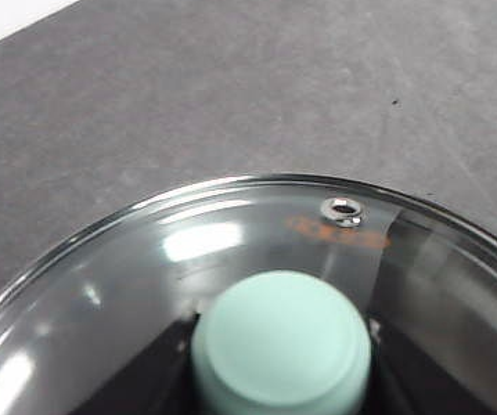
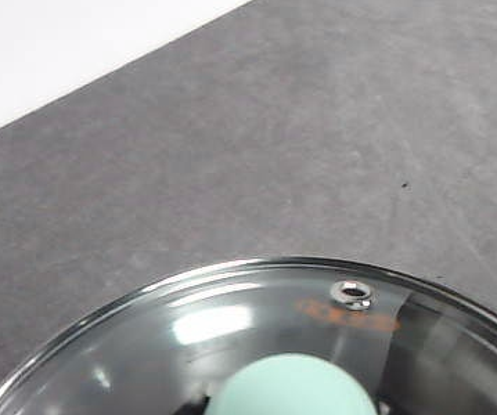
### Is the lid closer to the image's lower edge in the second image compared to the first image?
yes

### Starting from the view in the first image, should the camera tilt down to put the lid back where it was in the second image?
no

